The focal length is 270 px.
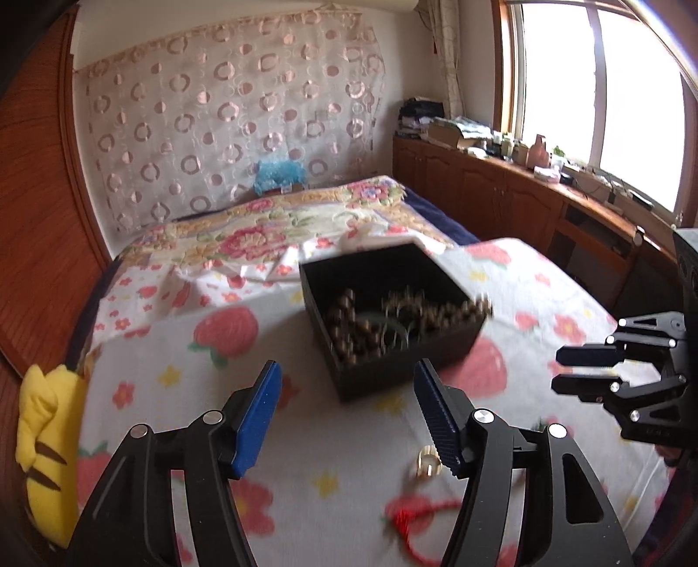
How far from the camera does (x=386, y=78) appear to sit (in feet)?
5.239

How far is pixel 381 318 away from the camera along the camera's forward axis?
240mm

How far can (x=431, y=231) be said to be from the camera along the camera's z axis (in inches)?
39.80

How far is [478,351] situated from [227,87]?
2.033m

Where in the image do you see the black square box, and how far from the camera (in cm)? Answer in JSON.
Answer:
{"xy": [393, 323], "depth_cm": 23.7}

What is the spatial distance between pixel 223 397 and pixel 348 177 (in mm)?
2098

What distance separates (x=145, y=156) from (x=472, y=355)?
2133mm

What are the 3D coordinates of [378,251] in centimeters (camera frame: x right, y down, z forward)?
(3.1, -4.7, 27.4)

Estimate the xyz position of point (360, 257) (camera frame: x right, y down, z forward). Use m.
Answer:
(0.012, -0.039, 0.271)

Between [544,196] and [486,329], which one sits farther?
[544,196]

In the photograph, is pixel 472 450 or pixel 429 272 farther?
pixel 429 272

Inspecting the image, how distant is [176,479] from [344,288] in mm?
244

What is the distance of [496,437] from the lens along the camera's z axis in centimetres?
6.0

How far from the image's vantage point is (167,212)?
1602 mm

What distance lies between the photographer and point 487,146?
4.681ft

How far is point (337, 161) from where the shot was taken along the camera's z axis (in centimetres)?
191.0

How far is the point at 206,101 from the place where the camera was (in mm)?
1265

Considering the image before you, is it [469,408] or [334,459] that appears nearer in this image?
[469,408]
